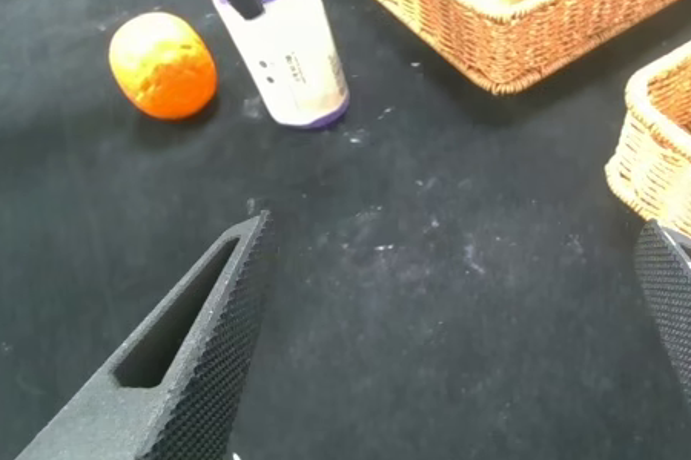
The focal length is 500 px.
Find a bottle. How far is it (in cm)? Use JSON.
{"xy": [271, 6], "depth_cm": 30.1}
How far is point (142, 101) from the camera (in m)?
0.380
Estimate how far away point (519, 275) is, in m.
0.290
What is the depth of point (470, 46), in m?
0.366
